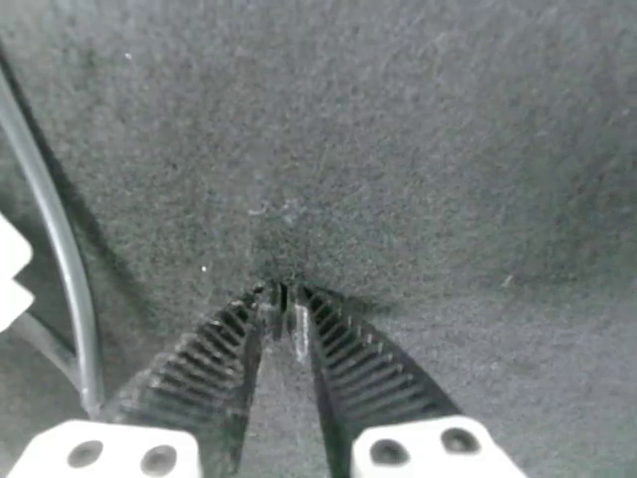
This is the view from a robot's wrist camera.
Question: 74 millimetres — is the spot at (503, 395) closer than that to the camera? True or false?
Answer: False

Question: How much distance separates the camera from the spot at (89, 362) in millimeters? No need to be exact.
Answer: 112 millimetres

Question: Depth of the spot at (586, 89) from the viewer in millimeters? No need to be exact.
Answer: 88 millimetres

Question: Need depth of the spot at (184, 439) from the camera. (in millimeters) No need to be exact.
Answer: 70 millimetres

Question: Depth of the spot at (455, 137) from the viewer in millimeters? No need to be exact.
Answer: 94 millimetres

